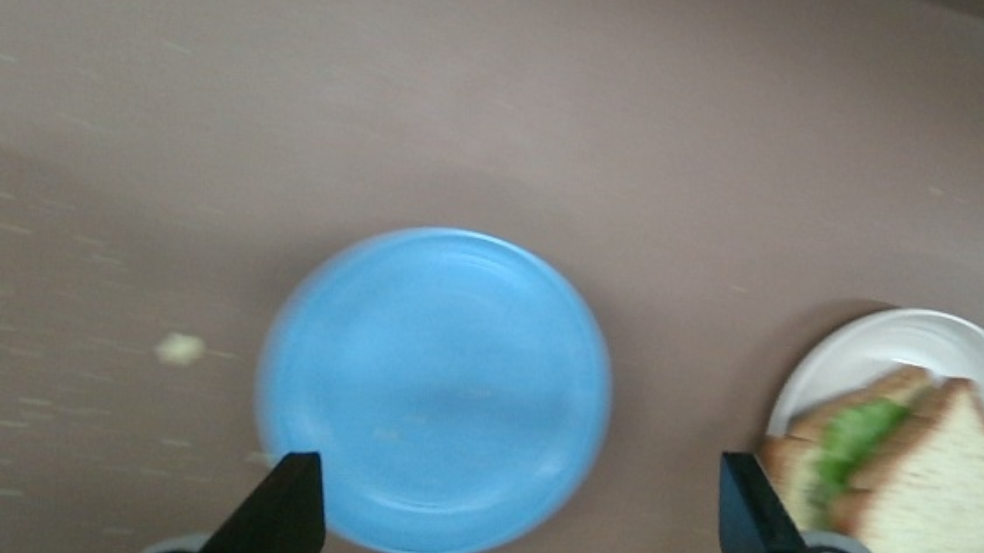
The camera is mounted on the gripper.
<question>Give me the side offset to the blue plate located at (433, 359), measured from the fingertips.</question>
<answer>73 millimetres left.</answer>
<question>Give me the side offset to the toast slice located at (939, 504), measured from the fingertips.</question>
<answer>248 millimetres right.</answer>
<question>Estimate the camera's range to the toast slice located at (939, 504).</question>
<answer>Roughly 430 millimetres.</answer>
